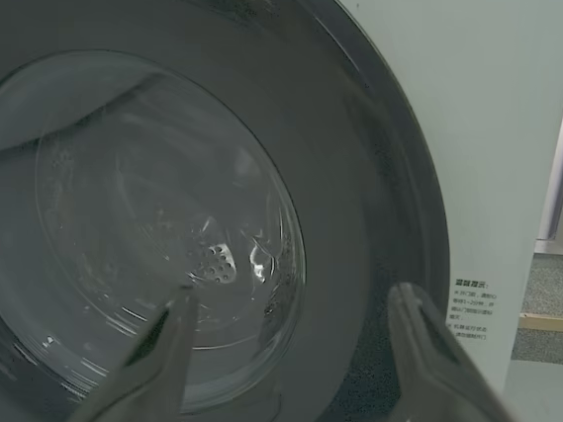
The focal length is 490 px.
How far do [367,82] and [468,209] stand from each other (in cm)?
12.3

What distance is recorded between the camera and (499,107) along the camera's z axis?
0.32 m

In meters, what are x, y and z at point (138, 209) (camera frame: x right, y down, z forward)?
(-0.127, -0.001, 0.436)

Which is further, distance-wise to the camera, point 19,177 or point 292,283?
point 19,177

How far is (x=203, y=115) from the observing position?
374mm

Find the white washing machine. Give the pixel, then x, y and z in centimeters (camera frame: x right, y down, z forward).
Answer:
(505, 72), at (14.3, -8.8, 31.0)

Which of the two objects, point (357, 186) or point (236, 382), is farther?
point (236, 382)

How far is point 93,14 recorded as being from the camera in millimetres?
339

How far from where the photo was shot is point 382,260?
32.3 cm

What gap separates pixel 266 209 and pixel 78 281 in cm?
21.4

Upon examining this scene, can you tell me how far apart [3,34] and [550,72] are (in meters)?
0.38

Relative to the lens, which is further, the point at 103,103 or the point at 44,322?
the point at 44,322

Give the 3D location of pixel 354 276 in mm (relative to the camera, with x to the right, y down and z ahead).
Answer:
(51, 46, 338)

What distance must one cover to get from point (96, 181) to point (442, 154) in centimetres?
29.3

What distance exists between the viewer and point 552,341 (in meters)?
1.05

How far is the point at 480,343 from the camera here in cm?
36.5

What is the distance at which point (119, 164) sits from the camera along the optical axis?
0.42m

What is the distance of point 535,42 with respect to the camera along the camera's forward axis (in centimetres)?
30.1
